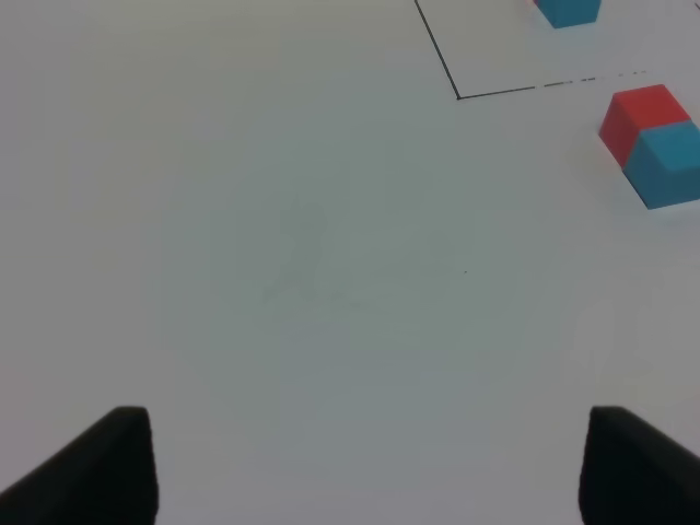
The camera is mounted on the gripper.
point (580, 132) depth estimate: 0.505m
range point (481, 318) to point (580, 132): 0.194m
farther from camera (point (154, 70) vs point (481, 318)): point (154, 70)
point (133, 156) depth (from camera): 0.512m
